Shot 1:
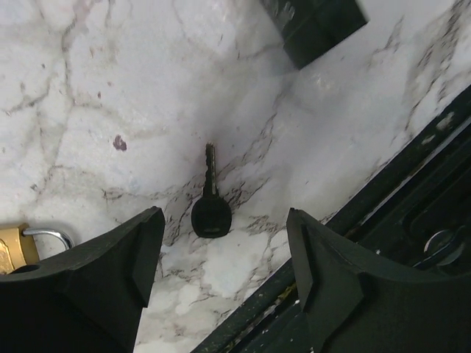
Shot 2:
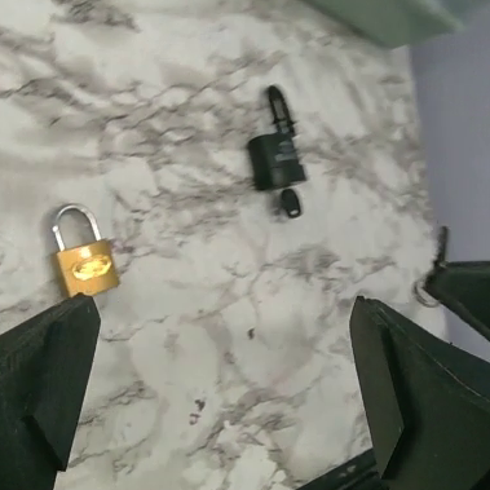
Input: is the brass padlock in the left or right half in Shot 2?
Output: Left
